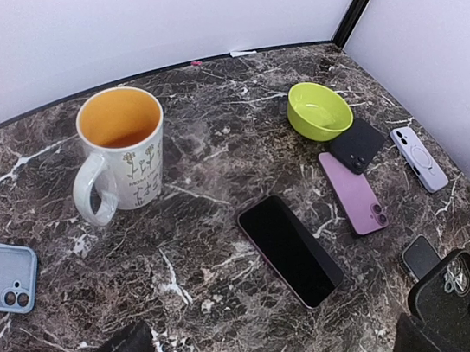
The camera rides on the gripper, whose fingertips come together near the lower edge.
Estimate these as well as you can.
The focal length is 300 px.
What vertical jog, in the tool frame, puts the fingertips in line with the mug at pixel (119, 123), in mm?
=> Up: 26 mm
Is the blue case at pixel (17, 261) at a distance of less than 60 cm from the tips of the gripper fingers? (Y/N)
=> Y
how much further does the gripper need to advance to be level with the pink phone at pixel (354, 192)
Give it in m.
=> 0.335 m
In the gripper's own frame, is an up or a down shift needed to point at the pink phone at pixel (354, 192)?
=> Down
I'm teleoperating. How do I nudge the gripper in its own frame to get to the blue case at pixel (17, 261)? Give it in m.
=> Left: 0.285 m, then down: 0.094 m, then forward: 0.124 m
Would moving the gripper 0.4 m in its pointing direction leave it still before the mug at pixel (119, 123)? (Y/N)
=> N
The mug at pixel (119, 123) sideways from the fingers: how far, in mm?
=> Left: 169 mm
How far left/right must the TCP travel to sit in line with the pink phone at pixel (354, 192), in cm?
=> Right: 12.8 cm
